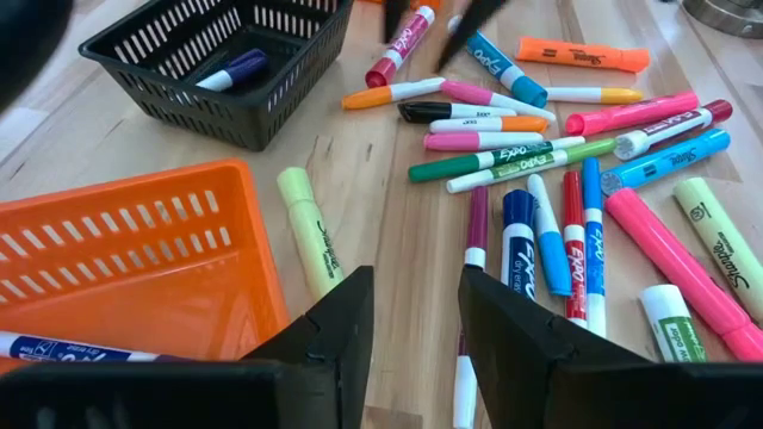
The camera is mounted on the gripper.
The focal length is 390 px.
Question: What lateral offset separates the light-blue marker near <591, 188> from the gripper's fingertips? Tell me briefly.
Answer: 122 mm right.

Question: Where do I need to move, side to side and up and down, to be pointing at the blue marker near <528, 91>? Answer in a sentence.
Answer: Slide 100 mm right and 46 mm up.

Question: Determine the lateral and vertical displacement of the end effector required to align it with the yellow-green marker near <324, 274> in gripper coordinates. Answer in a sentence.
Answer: It's 39 mm left and 34 mm down in the gripper's frame.

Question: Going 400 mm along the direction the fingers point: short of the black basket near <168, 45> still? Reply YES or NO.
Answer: NO

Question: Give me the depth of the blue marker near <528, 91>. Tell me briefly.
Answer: Roughly 296 mm.

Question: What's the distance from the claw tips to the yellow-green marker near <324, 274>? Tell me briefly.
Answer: 87 mm in a straight line.

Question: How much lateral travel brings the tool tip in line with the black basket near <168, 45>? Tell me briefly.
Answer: About 158 mm left.

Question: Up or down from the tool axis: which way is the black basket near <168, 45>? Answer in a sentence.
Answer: To aim directly at the black basket near <168, 45>, the end effector must shift, in its own frame, up.

